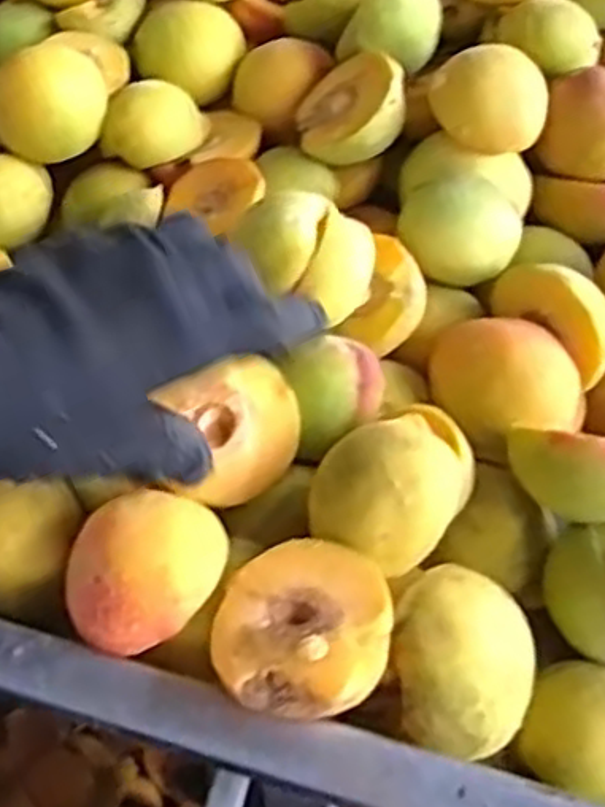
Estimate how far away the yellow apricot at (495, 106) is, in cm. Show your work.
Opposite edges: (427, 98), (549, 98)
Real size ~ 6.0 cm
Size in pixels = 549 - 427 = 122 px
Focal length ~ 950 px
Depth = focal length * real size / size in pixels = 950 * 6.0 / 122 = 46.7 cm
